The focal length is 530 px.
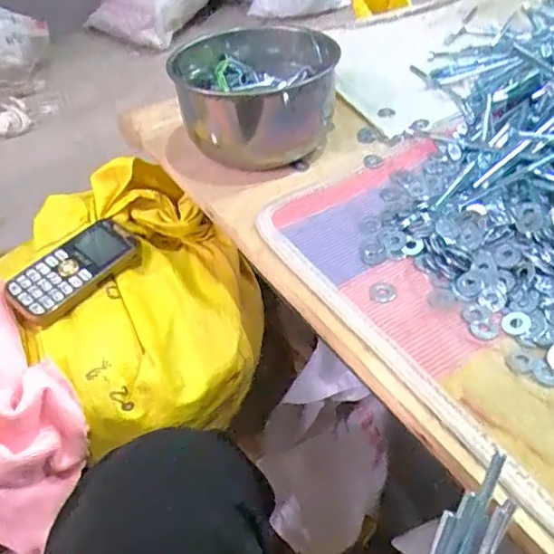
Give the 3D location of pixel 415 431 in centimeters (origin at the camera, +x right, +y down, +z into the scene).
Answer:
(8.8, 9.7, 33.7)

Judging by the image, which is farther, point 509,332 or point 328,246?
point 328,246

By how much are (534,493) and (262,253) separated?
10.21 inches

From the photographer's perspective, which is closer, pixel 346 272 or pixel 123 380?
pixel 346 272

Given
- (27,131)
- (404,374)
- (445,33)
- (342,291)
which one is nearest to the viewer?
(404,374)

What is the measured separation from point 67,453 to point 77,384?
0.058 m

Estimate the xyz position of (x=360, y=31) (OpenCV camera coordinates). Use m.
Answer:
(0.124, -0.364, 0.790)

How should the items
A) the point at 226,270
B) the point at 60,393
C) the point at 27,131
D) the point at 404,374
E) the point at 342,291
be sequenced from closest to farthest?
the point at 404,374, the point at 342,291, the point at 60,393, the point at 226,270, the point at 27,131

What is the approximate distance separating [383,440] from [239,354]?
203mm

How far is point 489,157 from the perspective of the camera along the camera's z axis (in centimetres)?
48.7

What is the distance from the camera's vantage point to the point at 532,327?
0.366 meters

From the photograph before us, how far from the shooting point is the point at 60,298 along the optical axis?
0.488 metres

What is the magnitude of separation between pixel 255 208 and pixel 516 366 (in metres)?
0.255

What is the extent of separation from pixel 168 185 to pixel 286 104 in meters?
0.157

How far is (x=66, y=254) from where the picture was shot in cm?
51.6

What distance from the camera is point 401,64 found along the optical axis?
0.699 m

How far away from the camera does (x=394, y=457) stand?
582 mm

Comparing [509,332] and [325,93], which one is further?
[325,93]

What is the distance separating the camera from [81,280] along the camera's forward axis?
0.502 metres

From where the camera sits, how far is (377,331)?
37.1 centimetres

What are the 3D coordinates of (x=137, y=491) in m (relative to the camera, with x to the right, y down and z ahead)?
(-0.095, 0.146, 0.363)

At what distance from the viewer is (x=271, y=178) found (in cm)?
53.0

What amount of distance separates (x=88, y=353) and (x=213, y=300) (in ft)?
0.423
